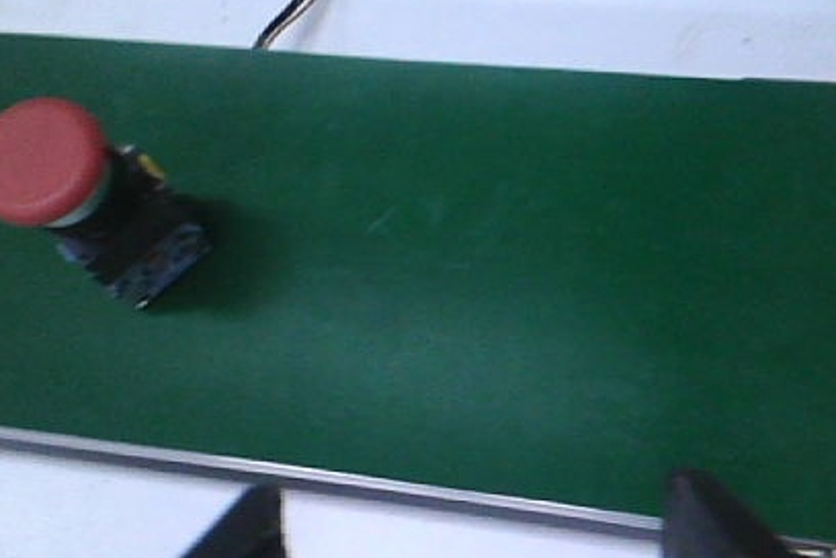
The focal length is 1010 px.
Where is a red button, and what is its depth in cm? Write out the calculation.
Location: (39, 154)
Opposite edges: (10, 106), (65, 216)
Apparent span = sqrt((65 - 10)^2 + (216 - 106)^2) = 123 px
Physical span: about 3.7 cm
Distance = focal length * physical span / apparent span = 1010 * 3.7 / 123 = 30.4 cm
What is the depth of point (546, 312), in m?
0.322
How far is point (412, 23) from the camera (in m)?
0.445
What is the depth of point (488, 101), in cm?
34.9
